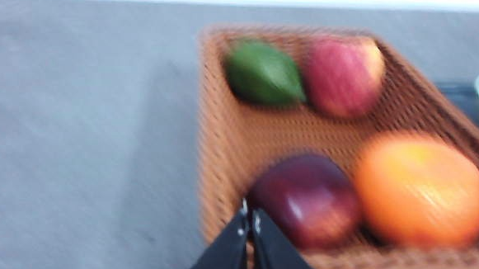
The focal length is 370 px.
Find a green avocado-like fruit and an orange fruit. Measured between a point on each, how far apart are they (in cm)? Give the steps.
Green avocado-like fruit: pixel (262, 73), depth ≈ 34.5 cm
Orange fruit: pixel (425, 197), depth ≈ 20.6 cm
Gap across the image ≈ 12.4 cm
Depth gap = 34.5 − 20.6 = 13.9 cm
Distance = √(gap across the image² + depth gap²) = √(12.4² + 13.9²) = 18.6 cm
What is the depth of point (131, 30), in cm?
55.1
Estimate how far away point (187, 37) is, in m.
0.55
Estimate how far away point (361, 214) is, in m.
0.22
